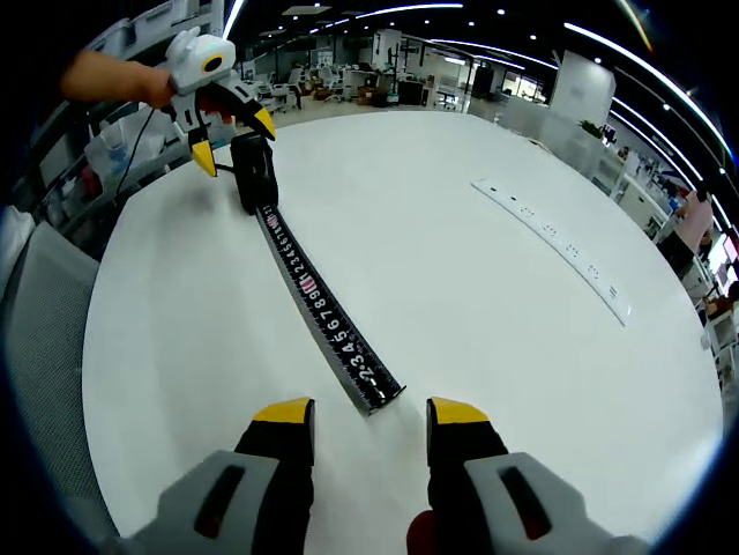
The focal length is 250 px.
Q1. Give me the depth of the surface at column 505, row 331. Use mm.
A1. About 175 millimetres

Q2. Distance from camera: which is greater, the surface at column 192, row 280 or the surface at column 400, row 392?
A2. The surface at column 192, row 280

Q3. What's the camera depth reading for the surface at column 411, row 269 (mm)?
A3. About 208 millimetres

